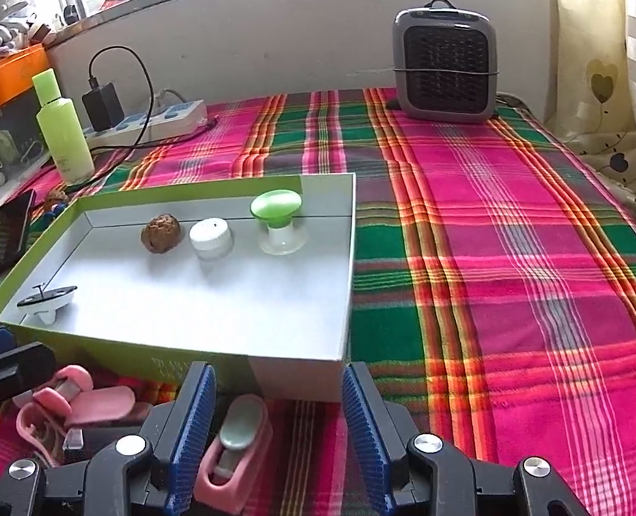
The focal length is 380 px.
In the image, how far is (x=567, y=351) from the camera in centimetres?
16.6

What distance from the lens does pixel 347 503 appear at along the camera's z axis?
12.7 cm

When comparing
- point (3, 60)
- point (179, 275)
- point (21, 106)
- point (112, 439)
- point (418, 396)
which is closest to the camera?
point (112, 439)

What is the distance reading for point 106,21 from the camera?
508 millimetres

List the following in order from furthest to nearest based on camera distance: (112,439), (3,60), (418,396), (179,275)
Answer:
(3,60)
(179,275)
(418,396)
(112,439)

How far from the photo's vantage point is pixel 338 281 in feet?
0.72

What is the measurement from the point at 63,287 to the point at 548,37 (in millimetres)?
792

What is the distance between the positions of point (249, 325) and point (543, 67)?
68.7 cm

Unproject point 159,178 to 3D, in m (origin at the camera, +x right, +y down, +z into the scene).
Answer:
(-0.162, -0.085, 0.361)

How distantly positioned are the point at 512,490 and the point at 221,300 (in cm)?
18.6

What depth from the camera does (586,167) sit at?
1.029ft

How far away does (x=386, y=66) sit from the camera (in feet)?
1.88

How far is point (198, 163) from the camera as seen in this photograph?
365 mm

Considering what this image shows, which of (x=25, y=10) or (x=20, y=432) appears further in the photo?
(x=25, y=10)

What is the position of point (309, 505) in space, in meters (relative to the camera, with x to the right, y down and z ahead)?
(-0.001, 0.099, 0.128)

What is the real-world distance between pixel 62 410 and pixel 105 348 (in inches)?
1.52

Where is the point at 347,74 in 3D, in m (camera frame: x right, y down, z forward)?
(0.057, -0.311, 0.584)

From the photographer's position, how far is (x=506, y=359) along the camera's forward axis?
6.67 inches

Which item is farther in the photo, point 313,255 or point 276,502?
point 313,255

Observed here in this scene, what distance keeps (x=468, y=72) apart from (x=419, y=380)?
33.6cm

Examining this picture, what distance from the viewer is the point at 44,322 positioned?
20.7 cm

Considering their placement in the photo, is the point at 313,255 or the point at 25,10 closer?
the point at 313,255

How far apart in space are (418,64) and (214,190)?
0.27 metres
